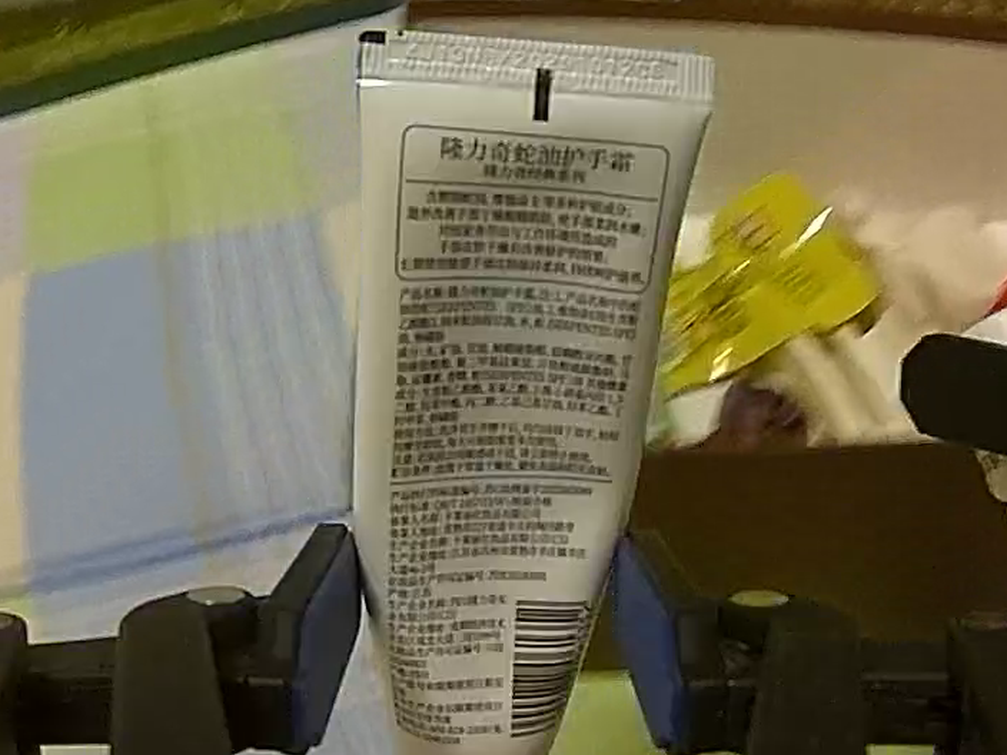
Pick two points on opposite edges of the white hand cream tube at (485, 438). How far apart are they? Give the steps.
True size ≈ 3.6 cm
Endpoints: (357, 428), (639, 452)
Size in the image = √((639 − 357)² + (452 − 428)²) = 283 px
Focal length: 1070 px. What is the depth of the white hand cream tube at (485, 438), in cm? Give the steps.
Distance = focal length × true size ÷ size in the image = 1070 × 3.6 ÷ 283 = 13.6 cm
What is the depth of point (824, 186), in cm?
50.5
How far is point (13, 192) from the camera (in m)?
0.53
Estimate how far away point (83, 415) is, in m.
0.42
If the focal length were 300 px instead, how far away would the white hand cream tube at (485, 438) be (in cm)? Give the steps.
Distance = focal length × true size ÷ size in the image = 300 × 3.6 ÷ 283 = 3.8 cm
